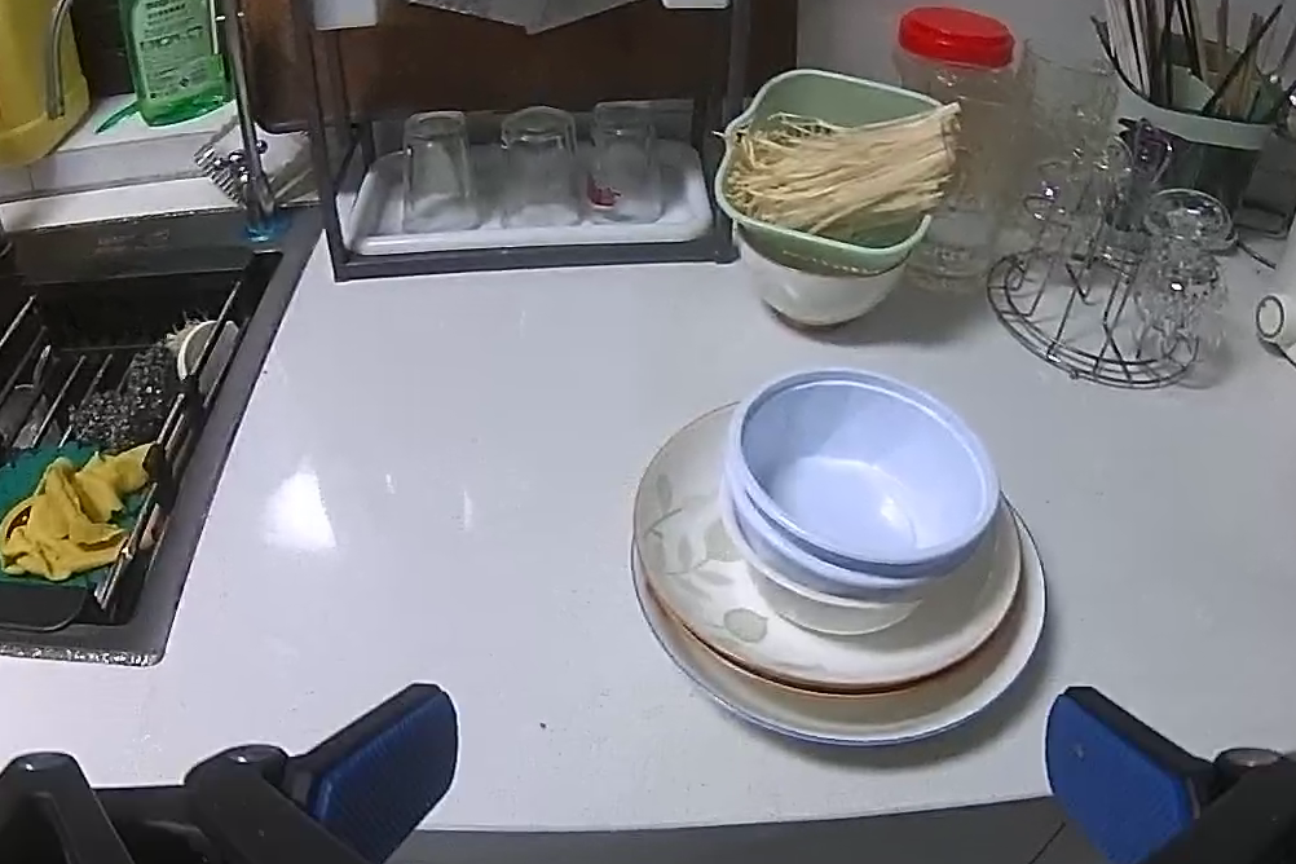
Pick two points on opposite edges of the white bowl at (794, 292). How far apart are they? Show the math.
Actual size ≈ 8.7 cm
Opposite edges: (749, 277), (882, 300)
Apparent size = √((882 - 749)² + (300 - 277)²) = 135 px
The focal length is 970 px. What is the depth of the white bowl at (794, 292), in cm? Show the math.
Distance = focal length × actual size / apparent size = 970 × 8.7 / 135 = 62.5 cm
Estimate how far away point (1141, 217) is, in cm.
65.7
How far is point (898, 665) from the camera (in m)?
0.420
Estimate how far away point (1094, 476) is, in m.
0.583
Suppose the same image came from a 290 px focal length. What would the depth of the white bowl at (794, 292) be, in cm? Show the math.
Distance = focal length × actual size / apparent size = 290 × 8.7 / 135 = 18.7 cm
